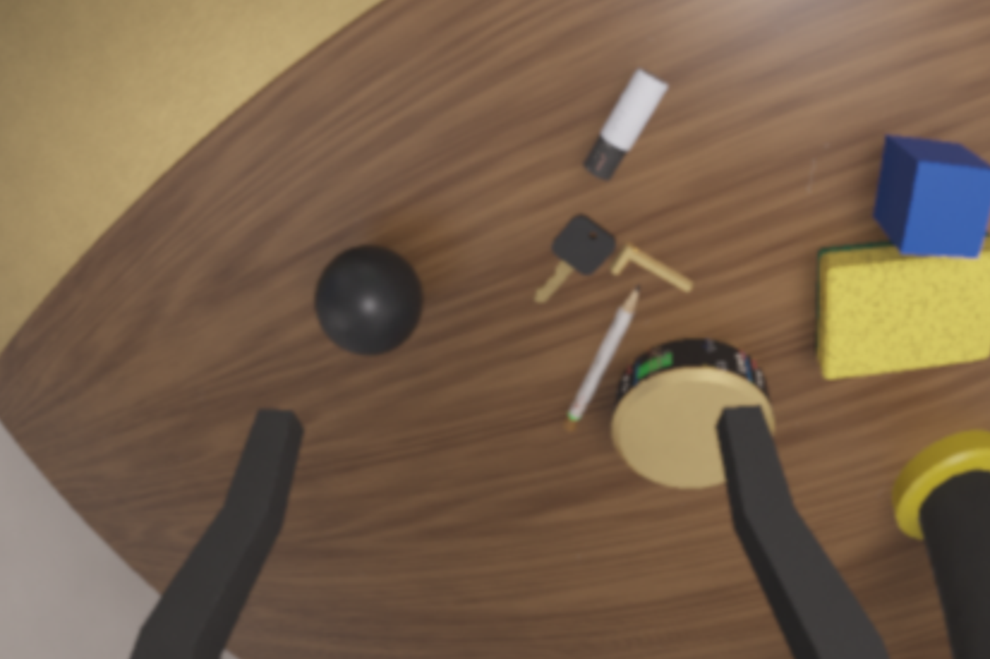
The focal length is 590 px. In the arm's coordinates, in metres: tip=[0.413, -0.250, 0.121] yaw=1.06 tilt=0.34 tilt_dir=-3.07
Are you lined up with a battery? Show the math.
Battery: pixel (624, 123)
Going straight down, the gripper lands at: (588, 179)
Error right in the image: about 0.016 m
Error up in the image: about 0.032 m
Image right, in the arm's axes = (cos(yaw), sin(yaw)) = (cos(1.06), sin(1.06)) = (0.489, 0.872)
Image up, in the arm's axes = (-sin(yaw), cos(yaw)) = (-0.872, 0.489)
Move = error right * image right + error up * image up = 0.016 * (0.489, 0.872) + 0.032 * (-0.872, 0.489) = (-0.020, 0.030) m
Target = tip + move = (0.413, -0.250) + (-0.020, 0.030) = (0.393, -0.220) m
Length of the move = sqrt((-0.020)^2 + 0.030^2) = 0.036 m
Lined up (within 0.02 m)? 0.036 >= 0.02, so no
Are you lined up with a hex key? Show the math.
Hex key: pixel (650, 264)
Going straight down, the gripper lands at: (588, 179)
Error right in the image: about 0.031 m
Error up in the image: about -0.039 m
Image right, in the arm's axes = (cos(yaw), sin(yaw)) = (cos(1.06), sin(1.06)) = (0.489, 0.872)
Image up, in the arm's axes = (-sin(yaw), cos(yaw)) = (-0.872, 0.489)
Move = error right * image right + error up * image up = 0.031 * (0.489, 0.872) + (-0.039) * (-0.872, 0.489) = (0.049, 0.008) m
Target = tip + move = (0.413, -0.250) + (0.049, 0.008) = (0.462, -0.242) m
Length of the move = sqrt(0.049^2 + 0.008^2) = 0.050 m
Lined up (within 0.02 m)? 0.050 >= 0.02, so no
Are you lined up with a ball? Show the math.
Ball: pixel (367, 300)
Going straight down, the gripper lands at: (588, 179)
Error right in the image: about -0.095 m
Error up in the image: about -0.044 m
Image right, in the arm's axes = (cos(yaw), sin(yaw)) = (cos(1.06), sin(1.06)) = (0.489, 0.872)
Image up, in the arm's axes = (-sin(yaw), cos(yaw)) = (-0.872, 0.489)
Move = error right * image right + error up * image up = -0.095 * (0.489, 0.872) + (-0.044) * (-0.872, 0.489) = (-0.008, -0.104) m
Target = tip + move = (0.413, -0.250) + (-0.008, -0.104) = (0.405, -0.354) m
Length of the move = sqrt((-0.008)^2 + (-0.104)^2) = 0.104 m
Lined up (within 0.02 m)? 0.104 >= 0.02, so no
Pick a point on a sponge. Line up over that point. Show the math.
Sponge: pixel (904, 307)
Going straight down, the gripper lands at: (588, 179)
Error right in the image: about 0.155 m
Error up in the image: about -0.040 m
Image right, in the arm's axes = (cos(yaw), sin(yaw)) = (cos(1.06), sin(1.06)) = (0.489, 0.872)
Image up, in the arm's axes = (-sin(yaw), cos(yaw)) = (-0.872, 0.489)
Move = error right * image right + error up * image up = 0.155 * (0.489, 0.872) + (-0.040) * (-0.872, 0.489) = (0.111, 0.116) m
Target = tip + move = (0.413, -0.250) + (0.111, 0.116) = (0.524, -0.134) m
Length of the move = sqrt(0.111^2 + 0.116^2) = 0.161 m
Lined up to begin with (within 0.02 m)? 0.161 >= 0.02, so no
